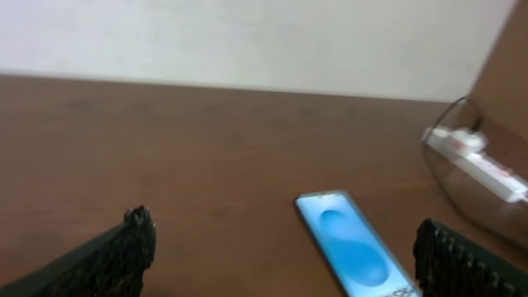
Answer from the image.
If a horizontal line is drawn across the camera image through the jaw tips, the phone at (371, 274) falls below it.
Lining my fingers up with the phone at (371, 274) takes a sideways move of 9 centimeters to the right.
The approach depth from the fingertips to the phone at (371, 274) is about 14 centimeters.
